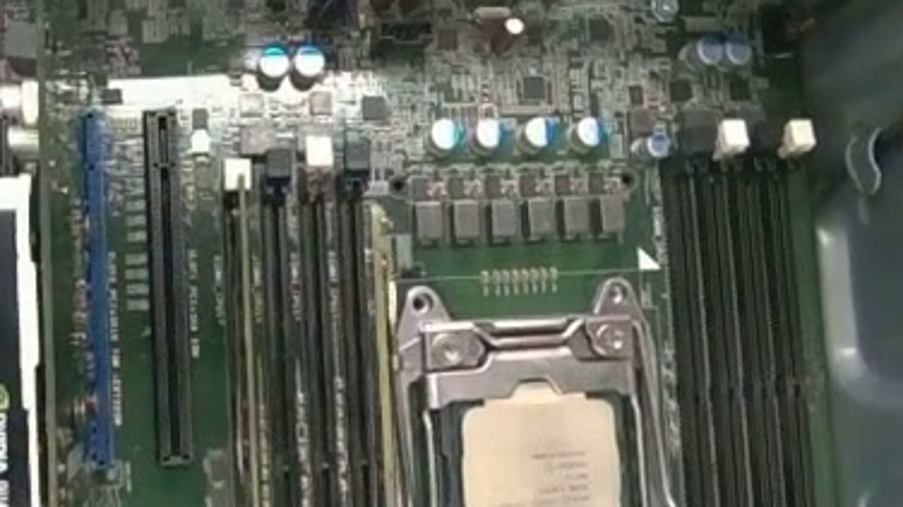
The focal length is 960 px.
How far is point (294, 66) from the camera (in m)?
0.252
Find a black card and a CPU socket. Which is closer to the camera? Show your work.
Black card: pixel (8, 402), depth ~ 17.5 cm
CPU socket: pixel (541, 474), depth ~ 25.2 cm
Depths: 17.5 < 25.2
Closer to the camera: black card
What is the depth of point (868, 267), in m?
0.264
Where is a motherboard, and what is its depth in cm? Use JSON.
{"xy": [169, 15], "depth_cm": 25.5}
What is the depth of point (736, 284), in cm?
27.1
